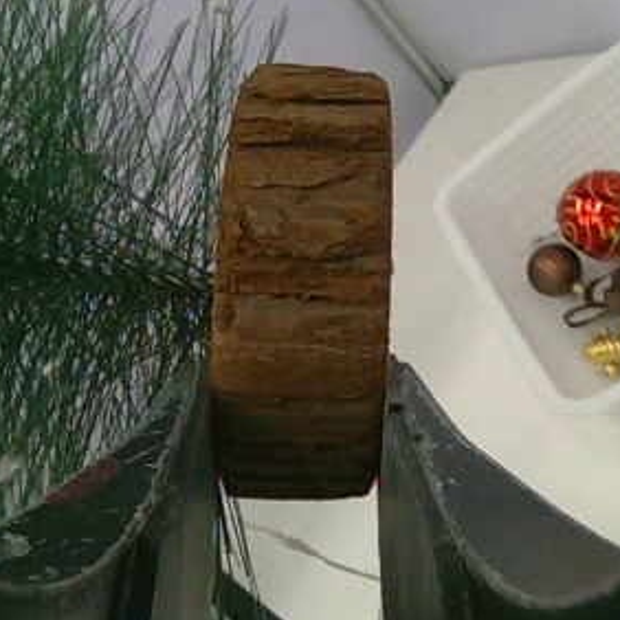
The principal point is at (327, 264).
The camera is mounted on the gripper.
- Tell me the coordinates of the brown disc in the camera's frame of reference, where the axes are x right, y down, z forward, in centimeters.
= (-0.4, 0.9, 12.3)
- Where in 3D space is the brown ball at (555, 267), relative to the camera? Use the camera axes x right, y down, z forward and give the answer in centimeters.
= (19.5, 0.2, 73.9)
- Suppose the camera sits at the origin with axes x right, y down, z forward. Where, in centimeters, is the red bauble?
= (22.7, -4.3, 70.7)
